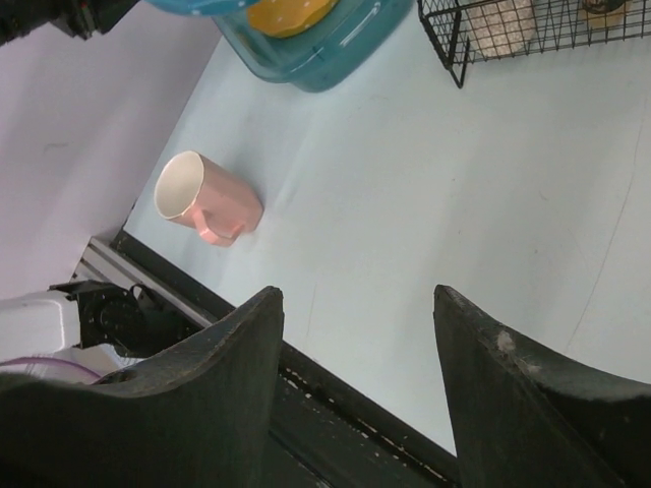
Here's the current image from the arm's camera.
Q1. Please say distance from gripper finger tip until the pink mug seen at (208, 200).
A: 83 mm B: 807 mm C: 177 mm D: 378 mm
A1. D

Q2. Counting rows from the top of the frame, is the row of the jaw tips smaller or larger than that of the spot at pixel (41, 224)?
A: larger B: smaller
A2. A

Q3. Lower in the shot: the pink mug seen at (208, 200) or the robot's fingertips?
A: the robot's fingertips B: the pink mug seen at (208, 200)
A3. A

